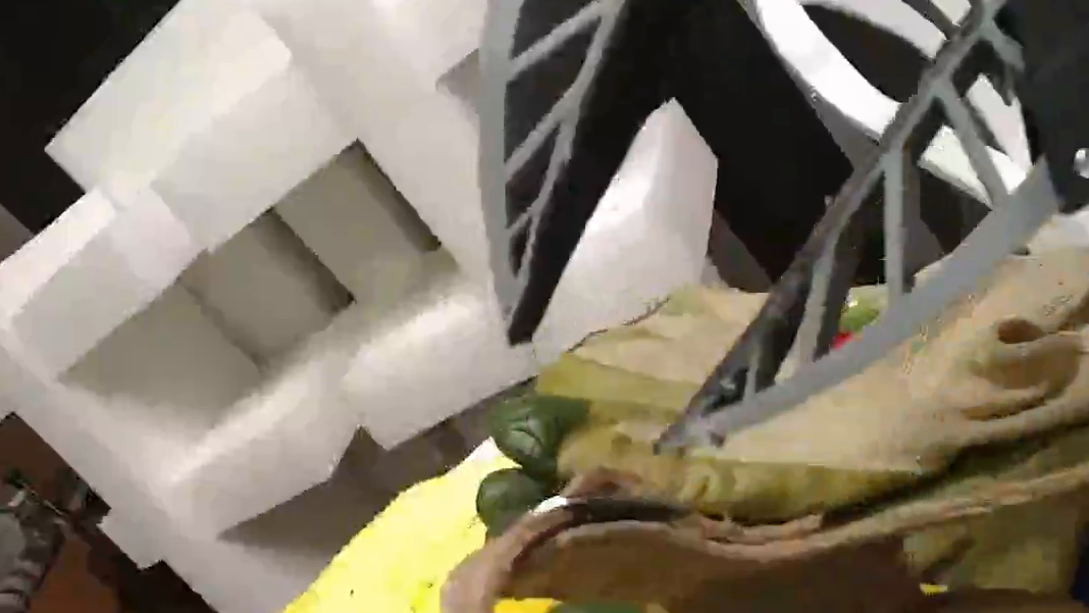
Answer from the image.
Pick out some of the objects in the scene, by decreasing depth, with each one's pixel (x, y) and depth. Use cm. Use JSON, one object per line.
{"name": "white foam block", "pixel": [347, 214], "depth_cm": 110.7}
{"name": "white foam block", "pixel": [444, 349], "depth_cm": 93.6}

